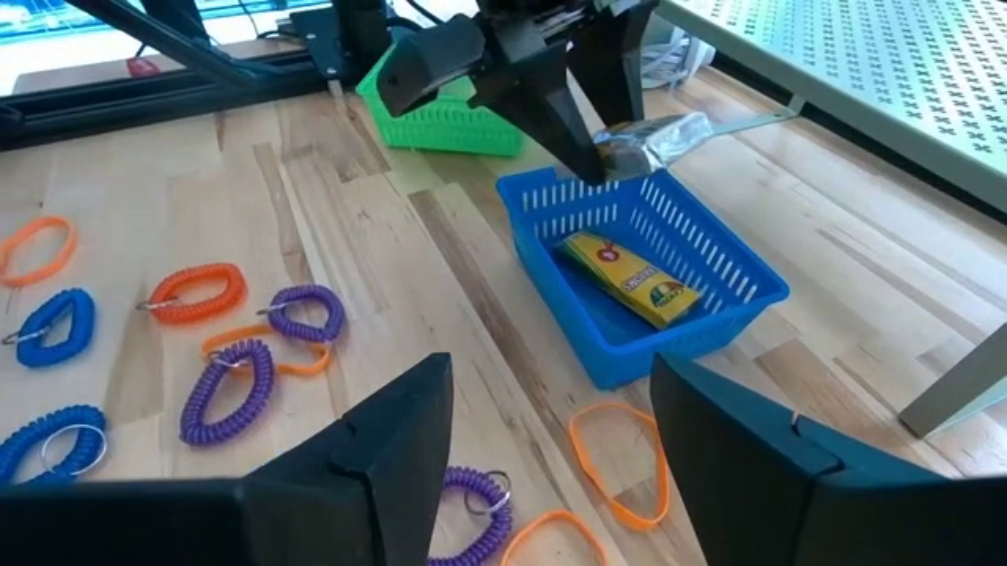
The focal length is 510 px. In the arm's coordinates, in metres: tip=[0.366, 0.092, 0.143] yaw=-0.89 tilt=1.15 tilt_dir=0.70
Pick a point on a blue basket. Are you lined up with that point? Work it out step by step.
Blue basket: at (641, 211)
Where the gripper would land if it went straight down: below the picture
Offset right in the picture: about 0.074 m
Offset up in the picture: about 0.235 m
Picture right, in the arm's axes = (cos(yaw), sin(yaw)) = (cos(-0.89), sin(-0.89)) = (0.629, -0.777)
Picture up, in the arm's axes = (-sin(yaw), cos(yaw)) = (0.777, 0.629)
Move = offset right * picture right + offset up * picture up = 0.074 * (0.629, -0.777) + 0.235 * (0.777, 0.629) = (0.229, 0.090) m
Target = tip + move = (0.366, 0.092) + (0.229, 0.090) = (0.595, 0.182) m
Distance to move = sqrt(0.229^2 + 0.090^2) = 0.246 m
Lined up (within 0.02 m)? 0.246 >= 0.02, so no
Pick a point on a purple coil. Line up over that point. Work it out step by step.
Purple coil: at (200, 434)
Where the gripper would land if it went straight down: below the picture
Offset right in the picture: about -0.177 m
Offset up in the picture: about 0.064 m
Picture right, in the arm's axes = (cos(yaw), sin(yaw)) = (cos(-0.89), sin(-0.89)) = (0.629, -0.777)
Picture up, in the arm's axes = (-sin(yaw), cos(yaw)) = (0.777, 0.629)
Move = offset right * picture right + offset up * picture up = -0.177 * (0.629, -0.777) + 0.064 * (0.777, 0.629) = (-0.062, 0.178) m
Target = tip + move = (0.366, 0.092) + (-0.062, 0.178) = (0.304, 0.270) m
Distance to move = sqrt((-0.062)^2 + 0.178^2) = 0.188 m
Lined up to begin with (within 0.02 m)? 0.188 >= 0.02, so no
